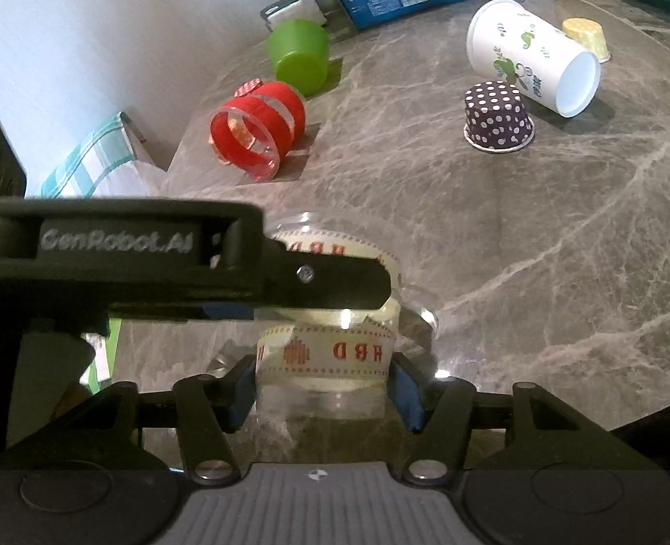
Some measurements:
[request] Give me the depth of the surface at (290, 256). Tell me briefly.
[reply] Relative to the camera, the surface at (290, 256) sits at a depth of 0.101 metres.
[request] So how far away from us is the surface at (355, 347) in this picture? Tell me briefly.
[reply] The surface at (355, 347) has a depth from the camera of 0.120 metres.
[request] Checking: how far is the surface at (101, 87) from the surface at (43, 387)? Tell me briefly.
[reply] Measured in 3D, the distance from the surface at (101, 87) to the surface at (43, 387) is 0.852 metres.
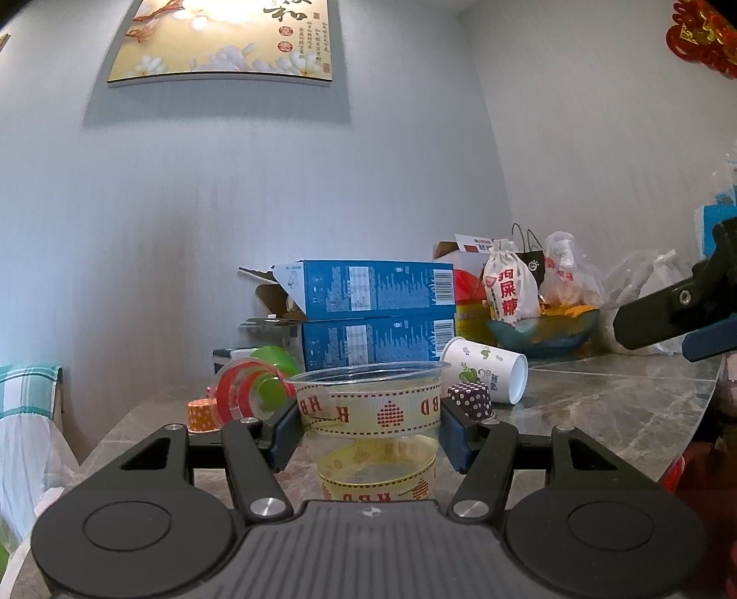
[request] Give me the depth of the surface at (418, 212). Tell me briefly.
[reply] Relative to the camera, the surface at (418, 212) sits at a depth of 0.958 metres.
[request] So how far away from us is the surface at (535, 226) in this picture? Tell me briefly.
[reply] The surface at (535, 226) has a depth from the camera of 1.037 metres.
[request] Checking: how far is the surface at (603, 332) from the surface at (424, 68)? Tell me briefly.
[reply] Measured in 3D, the distance from the surface at (603, 332) to the surface at (424, 68) is 1.098 metres.
